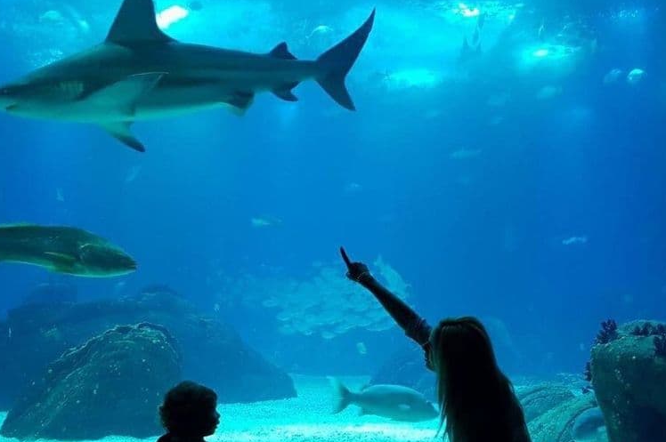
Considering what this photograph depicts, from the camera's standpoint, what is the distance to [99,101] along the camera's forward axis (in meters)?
4.64

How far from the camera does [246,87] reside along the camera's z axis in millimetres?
4867

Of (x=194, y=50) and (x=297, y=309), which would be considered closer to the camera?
(x=194, y=50)

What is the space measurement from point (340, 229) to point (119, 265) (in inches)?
1698

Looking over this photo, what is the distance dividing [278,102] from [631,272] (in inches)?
1138

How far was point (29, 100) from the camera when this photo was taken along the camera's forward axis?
4.42m

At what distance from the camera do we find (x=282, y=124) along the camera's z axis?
133 ft

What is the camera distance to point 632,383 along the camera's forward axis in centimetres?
570

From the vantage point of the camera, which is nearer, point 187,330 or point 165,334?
point 165,334

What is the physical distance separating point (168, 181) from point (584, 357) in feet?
95.5

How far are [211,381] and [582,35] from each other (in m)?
23.3

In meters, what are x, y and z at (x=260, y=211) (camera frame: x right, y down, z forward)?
(-5.46, -0.69, 45.98)

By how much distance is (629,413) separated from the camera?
5.82 metres

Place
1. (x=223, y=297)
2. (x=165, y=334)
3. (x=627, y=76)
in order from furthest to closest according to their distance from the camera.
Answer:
(x=223, y=297) > (x=627, y=76) > (x=165, y=334)

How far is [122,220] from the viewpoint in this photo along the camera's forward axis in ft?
145

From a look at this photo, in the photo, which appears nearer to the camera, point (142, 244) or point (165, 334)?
point (165, 334)

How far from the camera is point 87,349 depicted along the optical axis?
11.6 metres

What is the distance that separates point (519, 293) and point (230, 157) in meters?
21.8

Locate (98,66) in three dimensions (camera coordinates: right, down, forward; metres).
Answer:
(-1.75, -1.15, 4.63)

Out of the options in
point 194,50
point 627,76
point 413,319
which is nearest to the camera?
point 413,319

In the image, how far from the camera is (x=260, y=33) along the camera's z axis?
2960cm

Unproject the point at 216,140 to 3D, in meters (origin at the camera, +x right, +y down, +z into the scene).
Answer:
(-7.71, -5.26, 40.86)

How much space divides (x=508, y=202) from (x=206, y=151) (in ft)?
69.5
